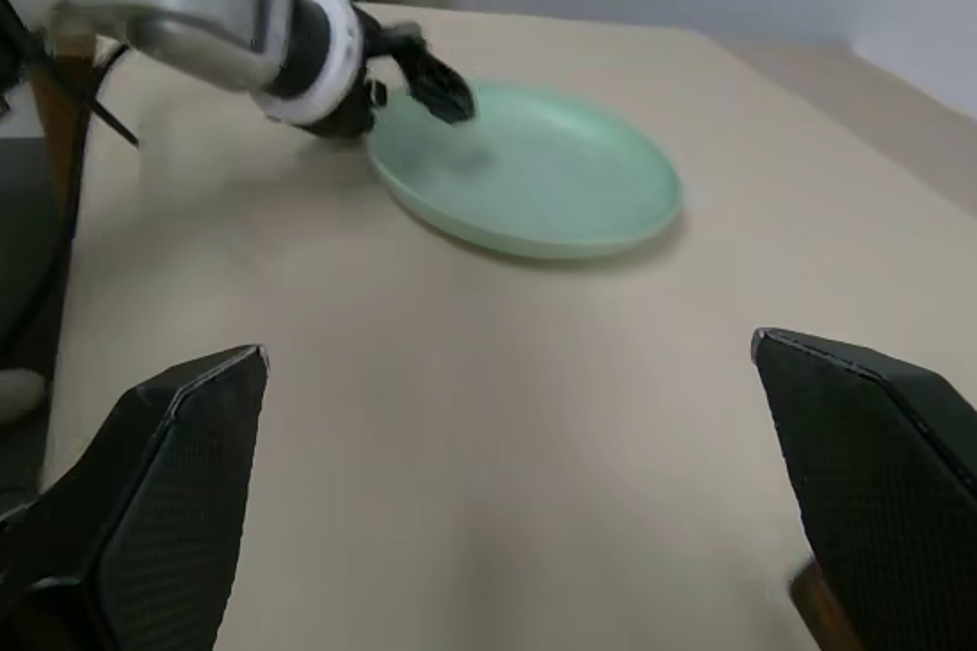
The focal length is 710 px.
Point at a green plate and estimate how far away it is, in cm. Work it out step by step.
Pixel: (545, 176)
Edges: (372, 133), (679, 210)
Span in pixels = √((679 - 372)² + (210 - 133)²) = 317 px
Physical span ≈ 18.3 cm
Distance = focal length · physical span / span in pixels = 710 · 18.3 / 317 = 41.0 cm
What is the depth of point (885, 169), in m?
0.536
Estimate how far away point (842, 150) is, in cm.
55.1
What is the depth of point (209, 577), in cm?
7.7
